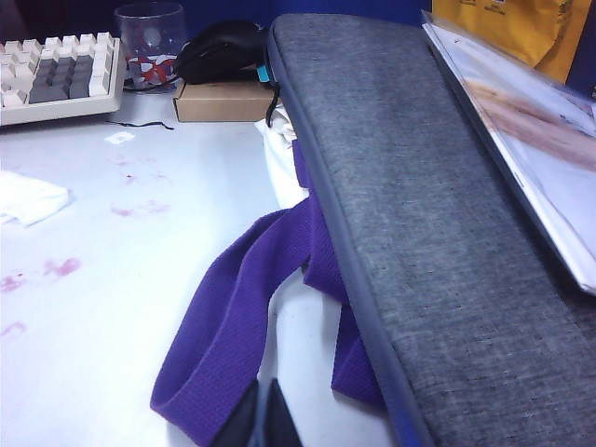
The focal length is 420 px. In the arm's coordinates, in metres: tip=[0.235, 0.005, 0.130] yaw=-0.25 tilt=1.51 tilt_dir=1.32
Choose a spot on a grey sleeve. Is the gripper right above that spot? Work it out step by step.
Grey sleeve: at (419, 213)
Spot straight below the gripper: below the picture
Offset right in the picture ≈ 0.067 m
Offset up in the picture ≈ 0.127 m
Picture right, in the arm's axes = (cos(yaw), sin(yaw)) = (cos(-0.25), sin(-0.25)) = (0.969, -0.247)
Picture up, in the arm's axes = (-sin(yaw), cos(yaw)) = (0.247, 0.969)
Move = offset right · picture right + offset up · picture up = 0.067 · (0.969, -0.247) + 0.127 · (0.247, 0.969) = (0.096, 0.107) m
Target = tip + move = (0.235, 0.005) + (0.096, 0.107) = (0.331, 0.112) m
Length of the move = √(0.096² + 0.107²) = 0.144 m
Lined up (within 0.02 m)? 0.144 ≥ 0.02, so no
